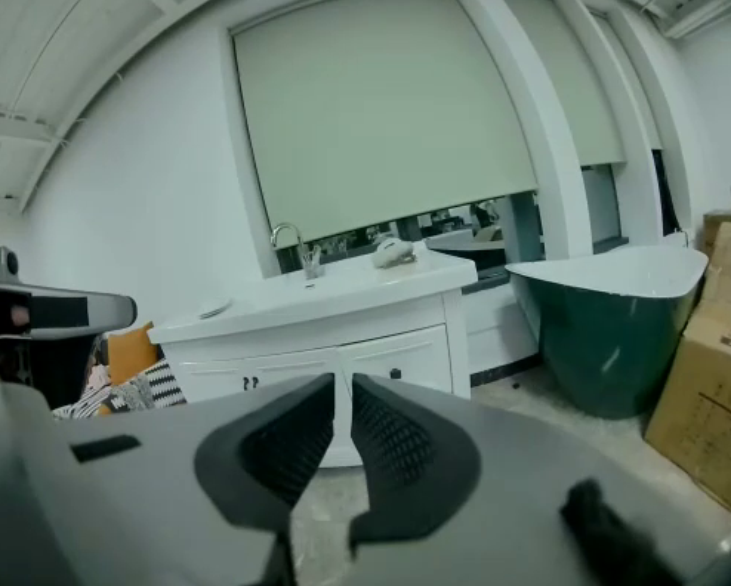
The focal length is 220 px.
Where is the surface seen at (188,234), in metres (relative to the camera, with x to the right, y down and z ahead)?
(-0.976, -0.304, 0.987)

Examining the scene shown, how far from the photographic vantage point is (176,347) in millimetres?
616

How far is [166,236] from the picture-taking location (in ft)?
3.250

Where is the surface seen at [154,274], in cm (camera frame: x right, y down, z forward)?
(-131.8, -8.0, 105.3)

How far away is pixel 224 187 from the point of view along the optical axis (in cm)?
92.5

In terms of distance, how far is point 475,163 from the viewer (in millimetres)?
1053

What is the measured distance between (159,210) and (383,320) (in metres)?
1.435

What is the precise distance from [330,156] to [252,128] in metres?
0.537

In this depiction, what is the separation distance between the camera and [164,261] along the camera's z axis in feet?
3.377

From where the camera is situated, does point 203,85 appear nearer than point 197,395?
No

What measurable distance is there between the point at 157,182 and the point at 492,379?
7.391 feet

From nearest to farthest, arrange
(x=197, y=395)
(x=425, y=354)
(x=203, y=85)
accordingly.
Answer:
1. (x=425, y=354)
2. (x=197, y=395)
3. (x=203, y=85)

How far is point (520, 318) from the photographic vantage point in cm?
105.0

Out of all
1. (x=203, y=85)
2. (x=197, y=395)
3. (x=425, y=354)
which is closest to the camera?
(x=425, y=354)

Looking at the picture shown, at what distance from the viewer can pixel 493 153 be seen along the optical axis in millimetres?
1031

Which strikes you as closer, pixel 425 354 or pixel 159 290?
pixel 425 354

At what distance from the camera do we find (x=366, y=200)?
1.121 m

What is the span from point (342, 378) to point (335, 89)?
1.419 metres

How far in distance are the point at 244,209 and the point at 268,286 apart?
0.425 metres

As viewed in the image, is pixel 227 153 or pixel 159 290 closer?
pixel 227 153

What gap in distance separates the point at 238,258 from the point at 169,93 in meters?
1.248

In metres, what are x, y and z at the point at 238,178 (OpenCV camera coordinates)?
(-0.629, -0.567, 0.918)

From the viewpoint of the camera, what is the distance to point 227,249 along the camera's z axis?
100.4 centimetres
